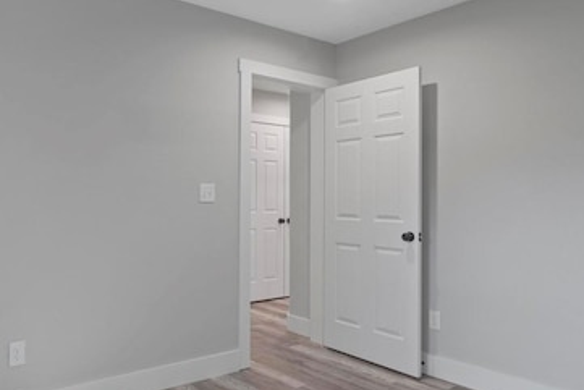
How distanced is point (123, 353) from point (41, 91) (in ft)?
5.11

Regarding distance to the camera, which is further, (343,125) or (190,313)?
(343,125)

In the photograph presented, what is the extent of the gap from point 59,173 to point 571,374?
9.82 feet

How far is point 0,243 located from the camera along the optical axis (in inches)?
88.3

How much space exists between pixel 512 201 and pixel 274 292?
124 inches

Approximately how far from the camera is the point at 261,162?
567 cm

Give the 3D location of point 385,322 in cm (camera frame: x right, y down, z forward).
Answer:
(63, 90, 354)

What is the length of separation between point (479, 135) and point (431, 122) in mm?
346

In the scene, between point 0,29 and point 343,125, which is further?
point 343,125

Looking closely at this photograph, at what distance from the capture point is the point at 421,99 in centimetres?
348

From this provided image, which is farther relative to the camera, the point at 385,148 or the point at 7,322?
the point at 385,148

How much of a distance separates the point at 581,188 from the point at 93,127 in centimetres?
269

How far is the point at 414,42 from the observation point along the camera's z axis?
12.0 ft

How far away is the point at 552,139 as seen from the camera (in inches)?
120

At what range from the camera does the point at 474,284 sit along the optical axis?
330 cm

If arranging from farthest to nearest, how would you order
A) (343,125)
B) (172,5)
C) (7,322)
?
(343,125) → (172,5) → (7,322)

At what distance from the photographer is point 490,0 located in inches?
130

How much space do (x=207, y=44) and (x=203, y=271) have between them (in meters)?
1.50

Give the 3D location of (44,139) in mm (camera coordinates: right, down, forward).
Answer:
(-1321, -296, 2423)

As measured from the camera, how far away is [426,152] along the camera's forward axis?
140 inches

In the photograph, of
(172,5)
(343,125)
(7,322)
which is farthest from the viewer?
(343,125)

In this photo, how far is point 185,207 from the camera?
3.06 meters

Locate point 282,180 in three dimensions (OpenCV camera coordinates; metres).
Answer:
(-0.15, -0.17, 5.90)
